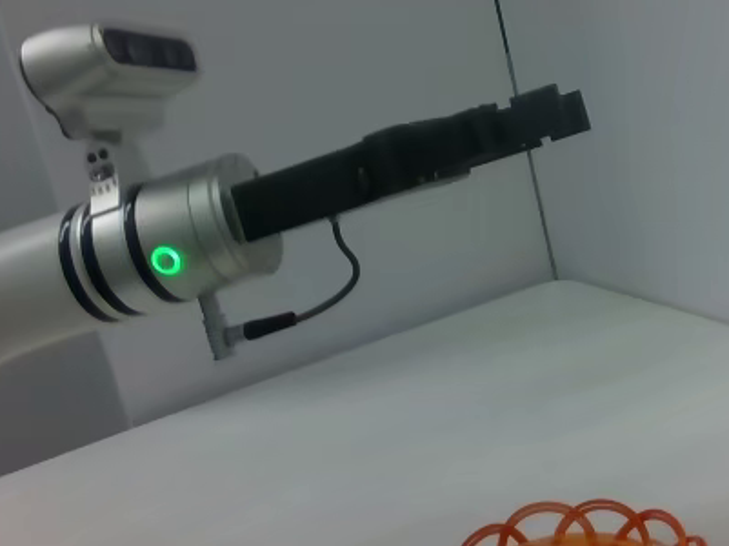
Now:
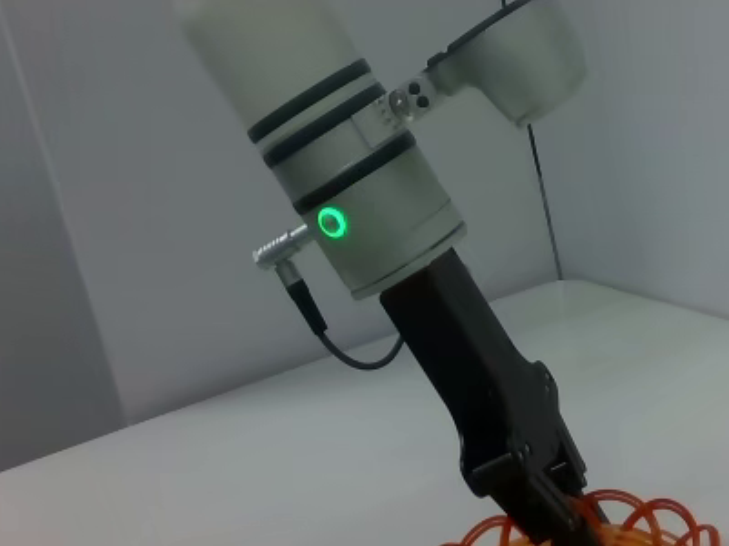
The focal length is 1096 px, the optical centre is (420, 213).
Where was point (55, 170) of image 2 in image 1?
[56, 177]
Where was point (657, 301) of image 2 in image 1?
[650, 302]
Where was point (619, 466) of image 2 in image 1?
[611, 470]
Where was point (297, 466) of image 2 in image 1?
[296, 470]
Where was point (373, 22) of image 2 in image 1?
[369, 28]
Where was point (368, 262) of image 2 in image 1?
moved
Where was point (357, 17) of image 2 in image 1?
[353, 23]
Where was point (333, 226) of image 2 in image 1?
moved
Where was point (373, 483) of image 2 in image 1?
[371, 487]
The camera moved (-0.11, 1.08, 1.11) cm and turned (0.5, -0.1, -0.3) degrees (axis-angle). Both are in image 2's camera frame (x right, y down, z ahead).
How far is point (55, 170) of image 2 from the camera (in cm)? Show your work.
Match in image 1: (56, 177)
Lens distortion: small
With the camera's turn undone = (56, 177) rotated by (-0.5, 0.1, 0.3) degrees = (58, 185)
Shift in y = 185 - 170 = 15 px
Pixels from centre = 185 - 213 = -28 px
Depth = (focal length * move down - pixels from centre * move ahead) / shift = (1096 * 1.08 - (-28) * 1.11) / 15 = (1183.68 - (-31.08)) / 15 = 1214.76 / 15 = 81.0 cm
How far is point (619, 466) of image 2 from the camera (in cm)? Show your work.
Match in image 1: (611, 470)
Lens distortion: small
With the camera's turn undone = (611, 470) rotated by (-0.5, 0.1, 0.3) degrees = (612, 481)
Shift in y = 481 - 466 = 15 px
Pixels from centre = 481 - 213 = 268 px
Depth = (focal length * move down - pixels from centre * move ahead) / shift = (1096 * 1.08 - 268 * 1.11) / 15 = (1183.68 - 297.48) / 15 = 886.2 / 15 = 59.1 cm
